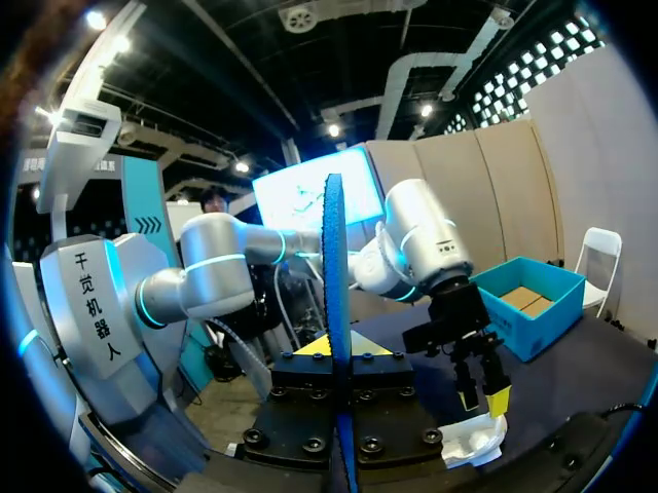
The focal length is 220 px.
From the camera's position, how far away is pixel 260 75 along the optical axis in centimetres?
259.8

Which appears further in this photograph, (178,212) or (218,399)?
(178,212)

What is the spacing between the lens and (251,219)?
89.82 inches

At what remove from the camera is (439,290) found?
0.855ft

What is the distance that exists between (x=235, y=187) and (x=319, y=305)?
15.369 feet

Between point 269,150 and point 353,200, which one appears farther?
point 269,150

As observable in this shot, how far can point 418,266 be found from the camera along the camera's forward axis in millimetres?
287

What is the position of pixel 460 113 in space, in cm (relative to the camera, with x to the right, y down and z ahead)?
(316.0, -378.3, 435.4)

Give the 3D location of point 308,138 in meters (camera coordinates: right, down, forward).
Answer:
(-0.892, -2.950, 4.976)

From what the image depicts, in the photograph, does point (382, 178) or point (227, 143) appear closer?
point (382, 178)

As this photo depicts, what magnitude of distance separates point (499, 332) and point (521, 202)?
89.15 inches

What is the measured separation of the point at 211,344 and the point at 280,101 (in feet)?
14.825

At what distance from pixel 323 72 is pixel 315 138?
2054 millimetres

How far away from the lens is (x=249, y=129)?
407.4 centimetres

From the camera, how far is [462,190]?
6.862 feet

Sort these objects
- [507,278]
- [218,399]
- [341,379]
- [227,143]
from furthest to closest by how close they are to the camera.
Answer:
1. [227,143]
2. [218,399]
3. [507,278]
4. [341,379]

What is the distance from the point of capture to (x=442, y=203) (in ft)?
7.115

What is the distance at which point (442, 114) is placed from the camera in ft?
15.470

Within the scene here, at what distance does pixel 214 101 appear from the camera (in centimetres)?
266.8

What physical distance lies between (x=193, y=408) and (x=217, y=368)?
617mm

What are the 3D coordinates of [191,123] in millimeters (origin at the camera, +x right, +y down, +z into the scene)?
(-2916, -2479, 2835)

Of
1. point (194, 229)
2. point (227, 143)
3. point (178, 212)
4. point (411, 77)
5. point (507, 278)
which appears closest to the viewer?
point (194, 229)

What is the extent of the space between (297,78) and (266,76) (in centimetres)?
63.1
